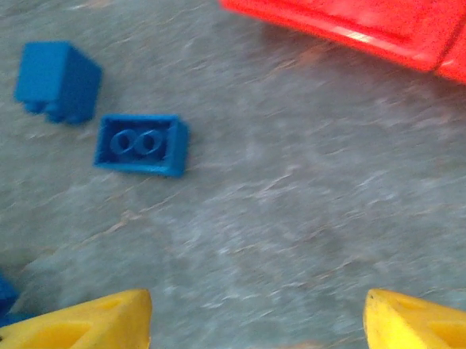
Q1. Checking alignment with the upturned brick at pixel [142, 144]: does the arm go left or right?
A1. Pretty sure it's left.

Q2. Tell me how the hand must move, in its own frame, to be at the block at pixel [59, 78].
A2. Shift 118 mm left, 51 mm up and 124 mm forward.

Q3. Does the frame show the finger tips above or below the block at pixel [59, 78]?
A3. The finger tips appear below the block at pixel [59, 78] in the frame.

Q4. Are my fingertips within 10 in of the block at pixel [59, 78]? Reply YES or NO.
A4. YES

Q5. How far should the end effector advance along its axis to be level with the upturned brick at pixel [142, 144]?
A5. Something like 102 mm.

